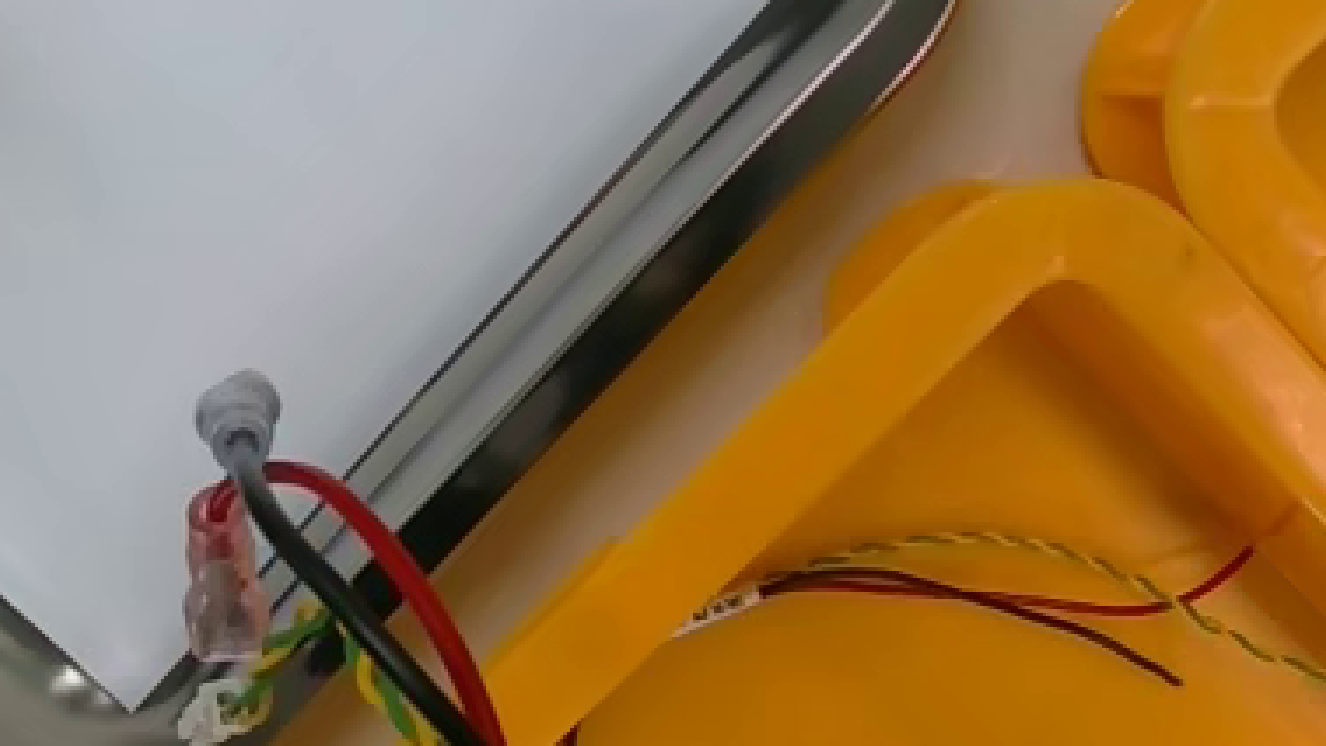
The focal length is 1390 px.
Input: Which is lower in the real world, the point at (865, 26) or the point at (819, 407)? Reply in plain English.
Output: It's the point at (865, 26).
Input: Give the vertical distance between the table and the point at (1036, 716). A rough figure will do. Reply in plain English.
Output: Its height is 0 centimetres.
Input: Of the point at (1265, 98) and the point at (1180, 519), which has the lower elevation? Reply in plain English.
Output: The point at (1180, 519) is lower.
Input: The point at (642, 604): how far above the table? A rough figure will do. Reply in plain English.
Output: Its height is 7 centimetres.
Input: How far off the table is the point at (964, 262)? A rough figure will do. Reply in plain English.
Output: Its height is 7 centimetres.
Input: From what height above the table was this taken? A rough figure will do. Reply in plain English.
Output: The camera is at 26 centimetres.
